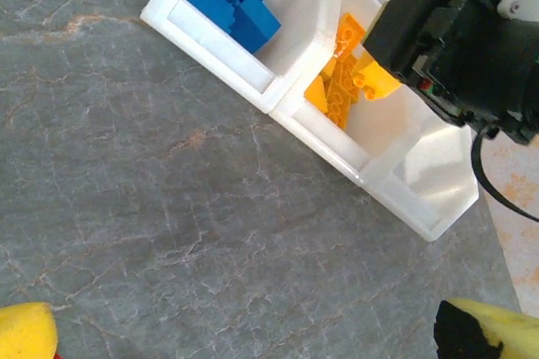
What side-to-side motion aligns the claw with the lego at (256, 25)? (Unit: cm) 1.1 centimetres right
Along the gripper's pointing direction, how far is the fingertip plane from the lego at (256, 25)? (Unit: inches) 11.3 inches
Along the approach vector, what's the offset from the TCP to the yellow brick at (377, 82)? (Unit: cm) 23.3 centimetres
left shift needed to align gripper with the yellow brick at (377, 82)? no
